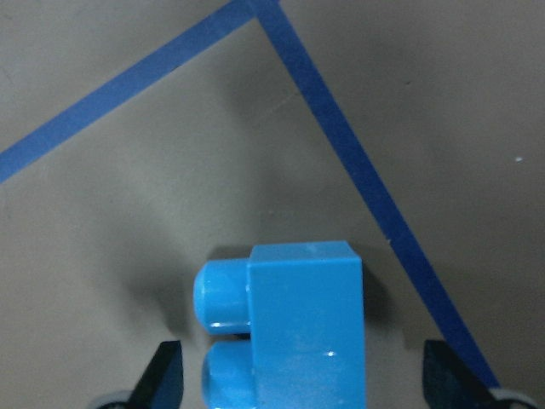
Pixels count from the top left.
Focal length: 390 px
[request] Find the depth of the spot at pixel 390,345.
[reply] Around 16.3 centimetres.
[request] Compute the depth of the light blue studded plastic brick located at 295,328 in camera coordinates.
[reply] Around 13.0 centimetres.
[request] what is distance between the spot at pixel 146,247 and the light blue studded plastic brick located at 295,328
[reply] Around 7.0 centimetres.
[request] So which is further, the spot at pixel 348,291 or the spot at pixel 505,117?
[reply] The spot at pixel 505,117.
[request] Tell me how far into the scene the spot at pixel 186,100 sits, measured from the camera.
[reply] Around 15.4 centimetres.
